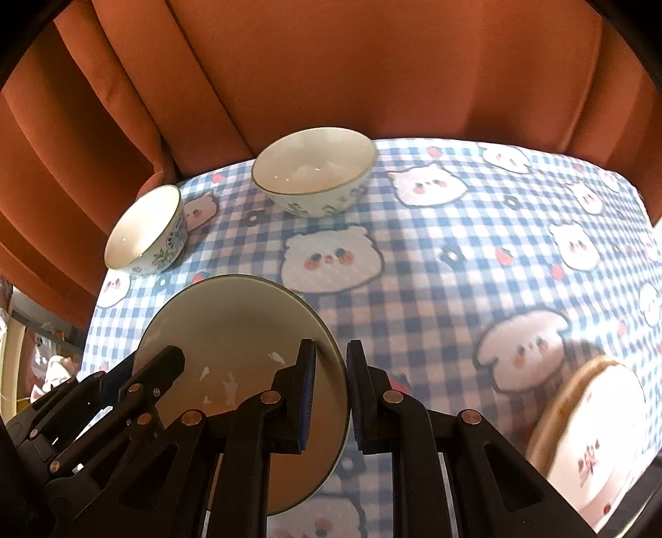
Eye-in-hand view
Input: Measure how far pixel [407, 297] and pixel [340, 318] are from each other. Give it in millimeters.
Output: 62 millimeters
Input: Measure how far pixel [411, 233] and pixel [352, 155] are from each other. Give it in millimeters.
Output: 105 millimeters
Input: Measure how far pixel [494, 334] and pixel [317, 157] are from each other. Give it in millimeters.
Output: 260 millimeters
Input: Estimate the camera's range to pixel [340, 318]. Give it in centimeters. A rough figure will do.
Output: 22 centimeters
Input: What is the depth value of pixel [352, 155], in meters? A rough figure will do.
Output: 0.25 meters
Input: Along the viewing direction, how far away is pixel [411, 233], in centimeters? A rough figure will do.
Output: 25 centimeters
